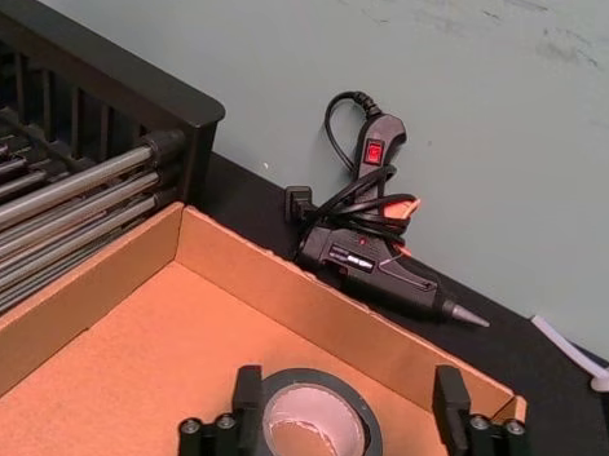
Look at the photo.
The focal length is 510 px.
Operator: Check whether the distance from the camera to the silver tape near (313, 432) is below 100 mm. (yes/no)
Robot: no
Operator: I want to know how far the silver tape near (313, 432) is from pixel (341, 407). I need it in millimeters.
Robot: Close to 22 mm.
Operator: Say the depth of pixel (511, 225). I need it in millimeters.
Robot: 313 mm or so.
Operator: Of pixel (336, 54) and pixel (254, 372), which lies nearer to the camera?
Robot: Pixel (254, 372) is nearer.
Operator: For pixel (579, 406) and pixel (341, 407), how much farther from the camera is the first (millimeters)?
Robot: Pixel (579, 406) is farther by 66 mm.
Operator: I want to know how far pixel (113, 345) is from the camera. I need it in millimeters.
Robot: Pixel (113, 345) sits about 242 mm away.
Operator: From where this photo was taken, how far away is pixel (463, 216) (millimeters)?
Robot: I'd say 325 mm.
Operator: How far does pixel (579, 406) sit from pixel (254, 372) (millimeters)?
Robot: About 219 mm.
